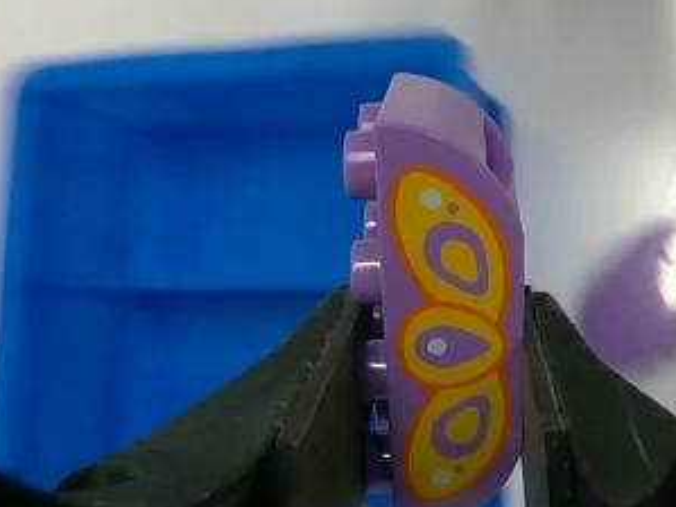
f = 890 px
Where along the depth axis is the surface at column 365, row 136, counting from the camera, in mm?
about 117 mm
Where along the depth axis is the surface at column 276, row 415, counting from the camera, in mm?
about 95 mm
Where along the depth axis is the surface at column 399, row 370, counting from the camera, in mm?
about 123 mm
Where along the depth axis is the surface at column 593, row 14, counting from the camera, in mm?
about 367 mm
